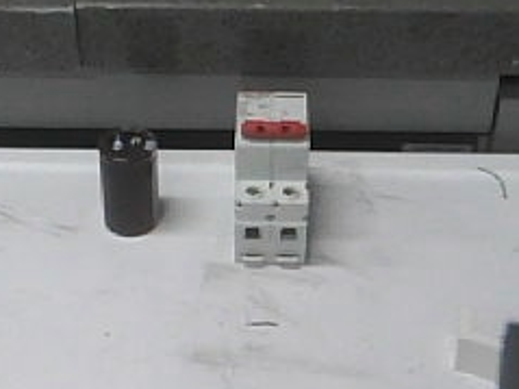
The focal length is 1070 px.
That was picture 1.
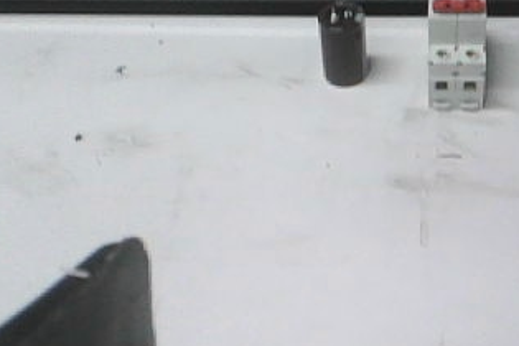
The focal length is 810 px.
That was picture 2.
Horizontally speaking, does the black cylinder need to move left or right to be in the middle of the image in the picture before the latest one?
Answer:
right
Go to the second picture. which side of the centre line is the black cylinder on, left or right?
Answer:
right
